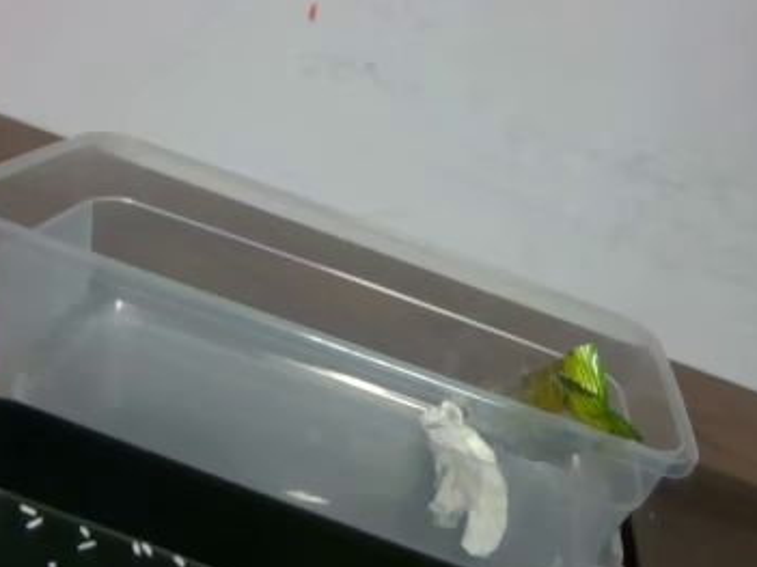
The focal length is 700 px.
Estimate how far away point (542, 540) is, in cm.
31.3
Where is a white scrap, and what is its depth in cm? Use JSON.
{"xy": [471, 486], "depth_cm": 29.7}
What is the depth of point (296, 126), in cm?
56.0
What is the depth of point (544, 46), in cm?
51.0
